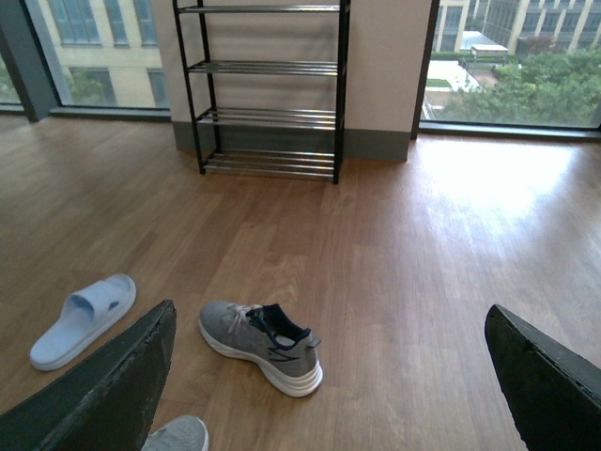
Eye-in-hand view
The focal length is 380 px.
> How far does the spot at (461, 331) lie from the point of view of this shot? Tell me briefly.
750 mm.
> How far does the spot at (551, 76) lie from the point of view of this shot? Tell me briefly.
1566 mm.
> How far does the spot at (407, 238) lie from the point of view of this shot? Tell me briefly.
1040 mm.
